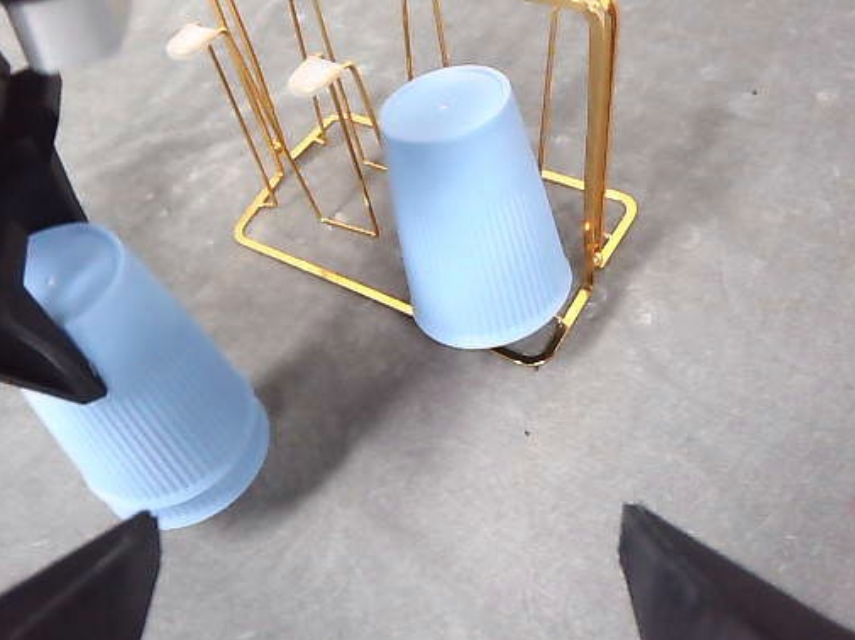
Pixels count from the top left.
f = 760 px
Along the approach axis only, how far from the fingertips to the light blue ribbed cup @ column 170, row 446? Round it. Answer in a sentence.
I'd say 17 centimeters.
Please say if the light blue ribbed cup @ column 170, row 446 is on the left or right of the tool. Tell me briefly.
Left, no doubt.
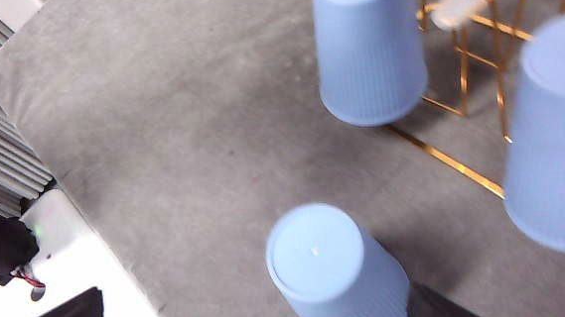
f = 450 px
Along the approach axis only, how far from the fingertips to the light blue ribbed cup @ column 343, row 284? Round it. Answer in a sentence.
I'd say 10 centimeters.
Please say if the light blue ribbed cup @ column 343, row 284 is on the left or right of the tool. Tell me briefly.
Right, no doubt.
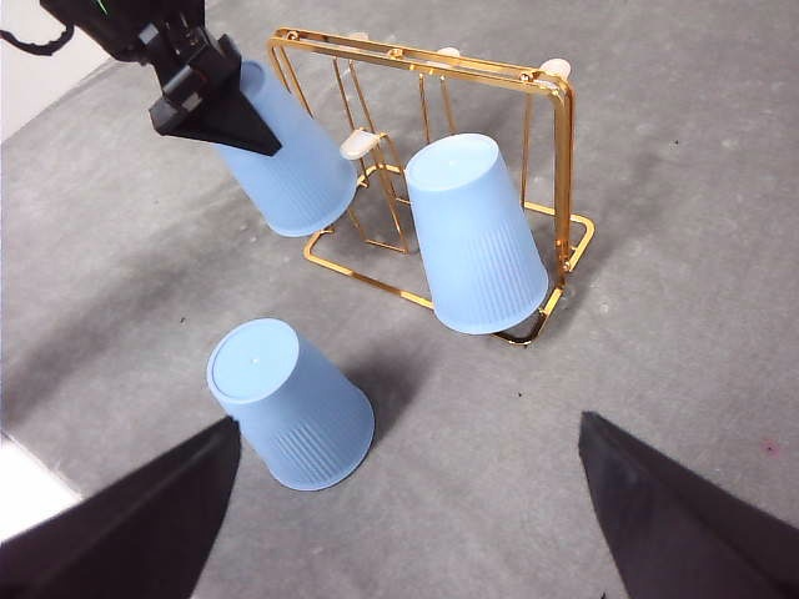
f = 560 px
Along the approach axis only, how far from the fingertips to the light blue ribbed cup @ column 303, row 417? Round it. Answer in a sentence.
I'd say 18 centimeters.
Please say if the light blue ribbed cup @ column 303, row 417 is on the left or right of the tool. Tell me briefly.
Left, no doubt.
